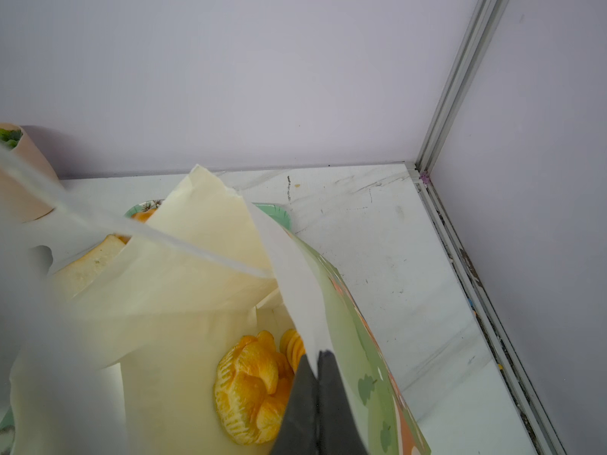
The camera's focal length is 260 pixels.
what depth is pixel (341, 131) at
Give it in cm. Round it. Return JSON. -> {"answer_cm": 55}
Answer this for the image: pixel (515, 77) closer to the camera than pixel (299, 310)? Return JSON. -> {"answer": false}
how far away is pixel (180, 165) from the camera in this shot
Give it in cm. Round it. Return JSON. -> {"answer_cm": 58}
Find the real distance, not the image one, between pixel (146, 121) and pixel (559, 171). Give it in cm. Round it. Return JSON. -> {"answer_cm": 68}
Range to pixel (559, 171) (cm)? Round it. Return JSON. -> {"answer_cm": 31}
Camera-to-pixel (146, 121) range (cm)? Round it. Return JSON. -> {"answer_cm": 51}
